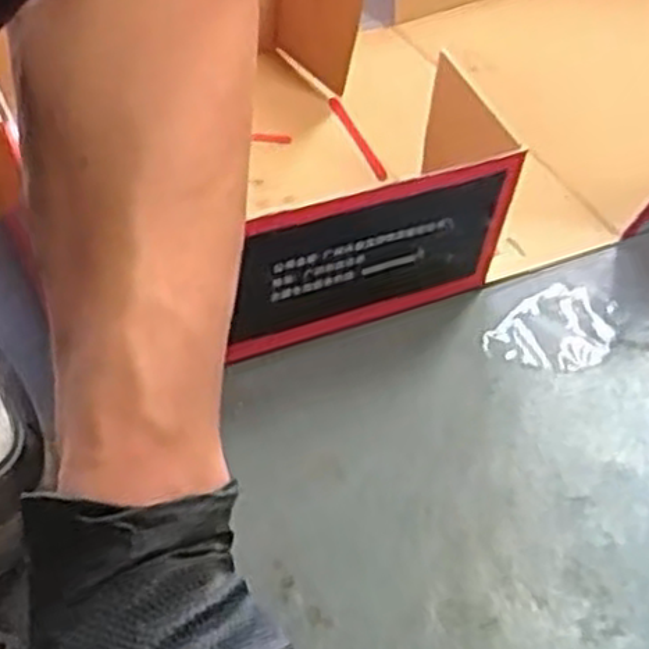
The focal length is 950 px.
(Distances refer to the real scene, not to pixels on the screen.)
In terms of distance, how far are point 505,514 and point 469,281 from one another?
0.141m

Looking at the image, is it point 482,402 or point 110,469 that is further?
point 482,402

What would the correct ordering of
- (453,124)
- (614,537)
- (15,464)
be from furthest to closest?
(453,124) → (614,537) → (15,464)

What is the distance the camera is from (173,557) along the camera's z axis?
0.277m

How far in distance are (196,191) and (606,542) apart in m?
0.236

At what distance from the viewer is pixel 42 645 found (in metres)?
0.277

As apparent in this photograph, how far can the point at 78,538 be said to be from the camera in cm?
27.6

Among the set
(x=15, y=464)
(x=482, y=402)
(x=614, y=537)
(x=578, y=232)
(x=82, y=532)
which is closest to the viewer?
(x=82, y=532)

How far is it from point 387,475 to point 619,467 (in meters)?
0.105

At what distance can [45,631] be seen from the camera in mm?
276

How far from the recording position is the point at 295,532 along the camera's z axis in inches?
16.04

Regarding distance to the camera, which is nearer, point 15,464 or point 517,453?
point 15,464

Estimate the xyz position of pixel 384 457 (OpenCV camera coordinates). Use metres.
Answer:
(0.027, 0.060, 0.438)

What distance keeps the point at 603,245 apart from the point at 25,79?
355mm

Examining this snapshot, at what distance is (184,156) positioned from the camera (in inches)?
12.22

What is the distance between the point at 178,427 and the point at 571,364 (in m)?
0.257

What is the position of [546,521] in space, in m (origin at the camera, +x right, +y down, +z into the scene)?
(0.095, 0.084, 0.422)

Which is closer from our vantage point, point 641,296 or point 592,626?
point 592,626

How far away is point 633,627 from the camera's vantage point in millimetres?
395

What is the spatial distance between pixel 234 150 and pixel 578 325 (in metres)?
0.251

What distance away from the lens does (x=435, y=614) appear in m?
0.386

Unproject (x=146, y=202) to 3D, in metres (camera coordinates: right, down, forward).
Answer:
(-0.058, -0.040, 0.304)

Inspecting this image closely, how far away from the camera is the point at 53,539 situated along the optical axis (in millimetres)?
281
